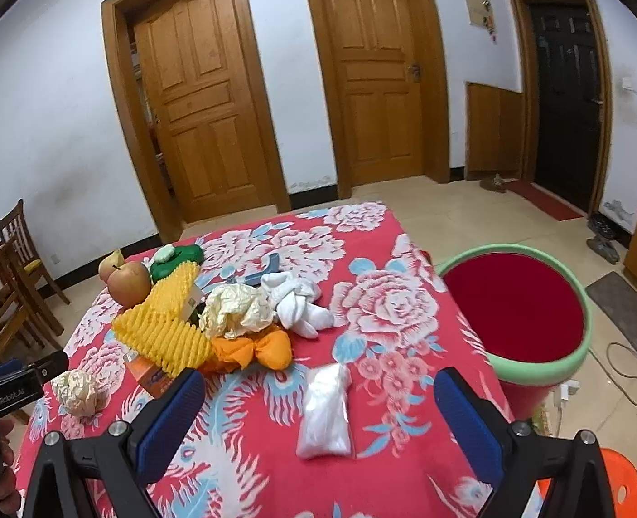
distance from camera to the point at [494, 121]?
I'd estimate 1.84 m.
If you stretched a string from the point at [177, 185] straight to the point at [475, 452], how long would it be?
About 2.35 m.
Under 1 m from the camera, the point at [177, 185]?
No.
What is the direct line distance between the point at [522, 400] and the point at [320, 155]?
~1.83 m
For this image, determine the depth of the point at [475, 452].
Roughly 0.06 m.
From this vantage point, how far off is the point at [160, 109]?
Looks like 1.64 m.
In this picture, how far from the camera is the point at [422, 364]?
Looks like 0.21 m.
camera distance: the point at [320, 155] less than the point at [522, 400]?
No.
